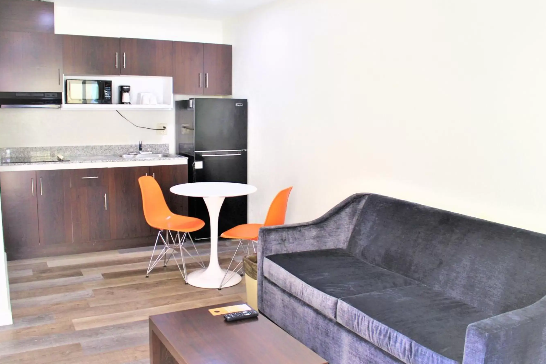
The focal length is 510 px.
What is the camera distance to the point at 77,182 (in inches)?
210

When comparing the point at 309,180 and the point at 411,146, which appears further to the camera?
the point at 309,180

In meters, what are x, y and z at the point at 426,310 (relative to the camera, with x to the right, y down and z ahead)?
(0.80, 0.67, 2.69)

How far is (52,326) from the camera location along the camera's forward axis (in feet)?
11.8

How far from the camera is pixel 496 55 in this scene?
299 cm

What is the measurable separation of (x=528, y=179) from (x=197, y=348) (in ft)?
6.53

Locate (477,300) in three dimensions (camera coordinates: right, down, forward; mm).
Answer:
(1095, 635, 2768)

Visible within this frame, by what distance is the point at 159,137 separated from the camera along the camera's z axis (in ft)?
20.7

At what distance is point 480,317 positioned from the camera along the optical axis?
2638 millimetres

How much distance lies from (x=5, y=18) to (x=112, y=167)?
185 centimetres

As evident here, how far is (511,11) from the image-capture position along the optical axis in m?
2.90

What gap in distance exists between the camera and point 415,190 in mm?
3627

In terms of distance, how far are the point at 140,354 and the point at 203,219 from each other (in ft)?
9.09

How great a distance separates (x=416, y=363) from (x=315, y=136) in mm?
2634

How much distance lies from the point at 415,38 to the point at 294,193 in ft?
6.53

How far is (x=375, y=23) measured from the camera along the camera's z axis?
12.8ft

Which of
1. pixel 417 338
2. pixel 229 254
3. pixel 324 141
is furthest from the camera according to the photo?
pixel 229 254

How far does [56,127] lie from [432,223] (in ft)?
14.4

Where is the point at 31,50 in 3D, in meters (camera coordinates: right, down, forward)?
(-2.48, -1.35, 5.20)

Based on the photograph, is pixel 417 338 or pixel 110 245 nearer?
pixel 417 338

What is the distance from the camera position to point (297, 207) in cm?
496

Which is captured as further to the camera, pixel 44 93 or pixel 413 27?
pixel 44 93

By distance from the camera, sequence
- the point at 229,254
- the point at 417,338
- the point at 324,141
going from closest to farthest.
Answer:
the point at 417,338, the point at 324,141, the point at 229,254
